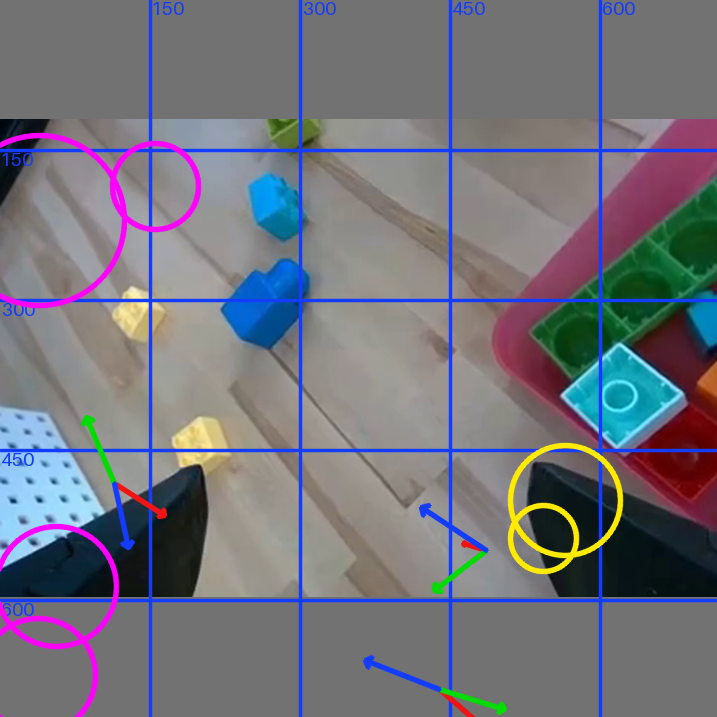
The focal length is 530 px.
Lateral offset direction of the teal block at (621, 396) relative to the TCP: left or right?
right
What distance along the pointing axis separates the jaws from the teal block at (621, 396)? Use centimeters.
10.2 centimeters
